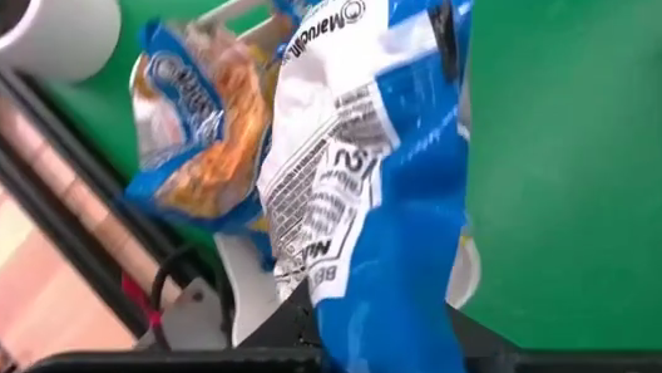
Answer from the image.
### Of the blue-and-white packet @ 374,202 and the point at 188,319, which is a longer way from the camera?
That would be the point at 188,319.

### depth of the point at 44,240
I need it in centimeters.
Close to 32.7 centimeters.

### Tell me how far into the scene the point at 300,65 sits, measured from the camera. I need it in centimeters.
Roughly 8.6 centimeters.

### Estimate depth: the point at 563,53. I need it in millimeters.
Somewhere near 274 millimeters.

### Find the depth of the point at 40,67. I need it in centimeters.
I'd say 28.3 centimeters.

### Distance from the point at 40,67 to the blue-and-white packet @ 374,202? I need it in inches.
That's roughly 12.6 inches.

